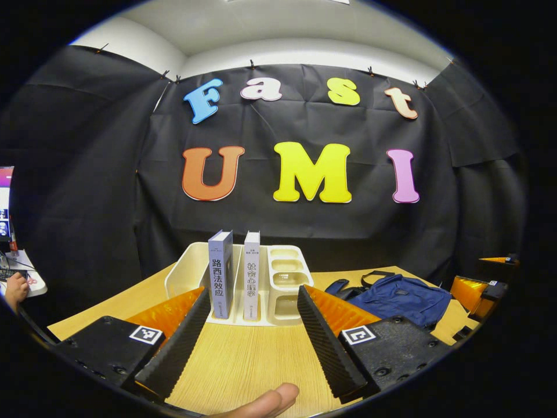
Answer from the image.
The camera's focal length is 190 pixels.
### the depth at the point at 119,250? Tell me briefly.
Roughly 59.3 centimeters.

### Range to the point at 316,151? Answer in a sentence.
It's about 76.1 centimeters away.

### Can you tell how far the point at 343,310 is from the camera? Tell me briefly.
9.8 centimeters, roughly.

